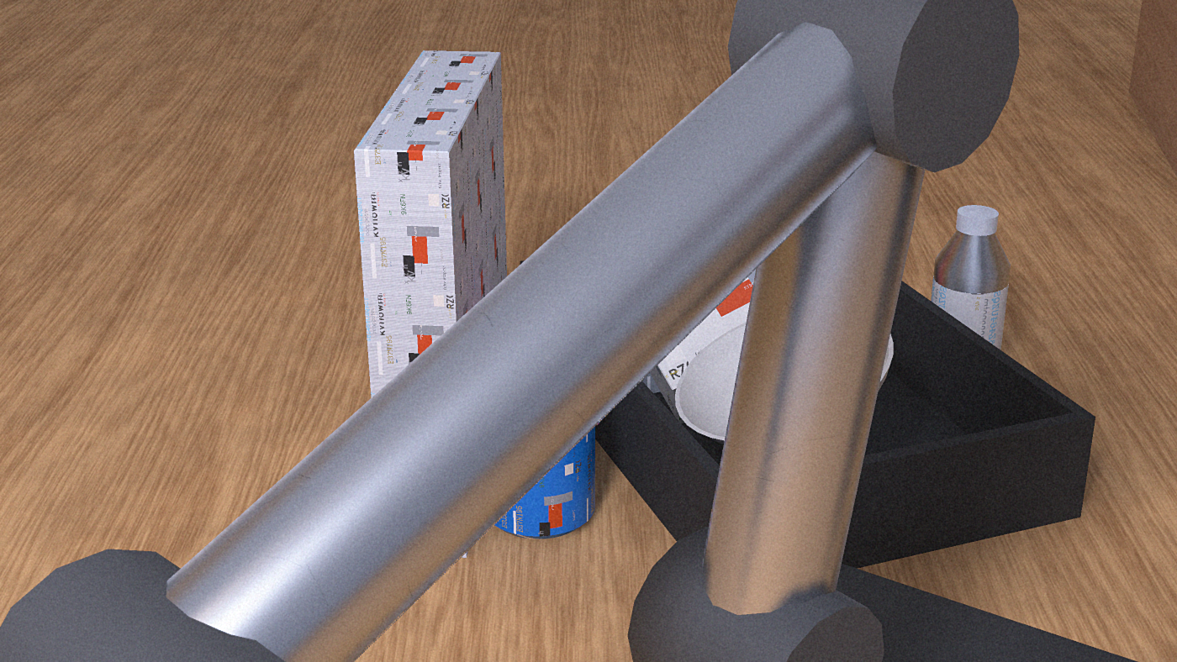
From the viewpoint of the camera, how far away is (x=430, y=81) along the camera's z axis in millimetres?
1013

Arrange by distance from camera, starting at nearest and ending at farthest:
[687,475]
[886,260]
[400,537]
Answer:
[400,537] < [886,260] < [687,475]

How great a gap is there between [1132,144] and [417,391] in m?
1.450

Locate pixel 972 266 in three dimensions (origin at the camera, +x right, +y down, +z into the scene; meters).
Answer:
(0.284, -0.048, 1.172)

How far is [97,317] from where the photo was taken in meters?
1.337

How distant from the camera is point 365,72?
201.4 cm

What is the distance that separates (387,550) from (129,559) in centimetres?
7.5

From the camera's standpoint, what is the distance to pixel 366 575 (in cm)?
43.9

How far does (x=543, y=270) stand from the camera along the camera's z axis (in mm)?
486

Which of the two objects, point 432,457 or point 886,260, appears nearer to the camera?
point 432,457

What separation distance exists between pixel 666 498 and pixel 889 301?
47.0 centimetres

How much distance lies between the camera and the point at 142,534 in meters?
1.028

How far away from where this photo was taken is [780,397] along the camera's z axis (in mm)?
578

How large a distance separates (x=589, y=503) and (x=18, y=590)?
1.174 feet

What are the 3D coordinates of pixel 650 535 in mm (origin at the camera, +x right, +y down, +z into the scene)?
(40, 132, 1025)

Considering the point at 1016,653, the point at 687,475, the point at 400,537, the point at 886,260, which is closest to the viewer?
the point at 400,537

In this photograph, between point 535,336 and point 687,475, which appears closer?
point 535,336

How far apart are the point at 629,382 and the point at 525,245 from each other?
99.7 cm

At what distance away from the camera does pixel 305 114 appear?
6.079ft

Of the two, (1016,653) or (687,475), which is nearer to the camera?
(1016,653)

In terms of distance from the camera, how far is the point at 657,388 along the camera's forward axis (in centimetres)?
119.8

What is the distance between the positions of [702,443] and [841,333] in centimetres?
56.7

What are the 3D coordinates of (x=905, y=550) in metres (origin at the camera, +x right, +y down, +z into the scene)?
(0.200, 0.139, 0.998)
